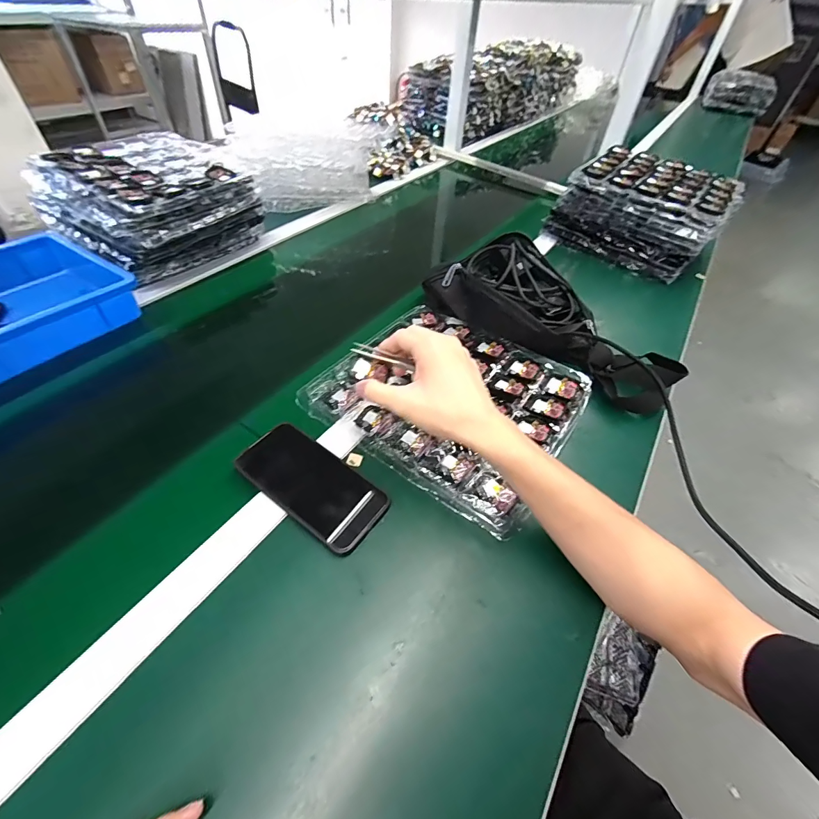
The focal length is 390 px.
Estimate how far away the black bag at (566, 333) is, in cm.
55.2
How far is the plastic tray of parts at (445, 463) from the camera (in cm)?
49.8
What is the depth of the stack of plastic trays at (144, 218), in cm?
70.3
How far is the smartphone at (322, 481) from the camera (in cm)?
40.6
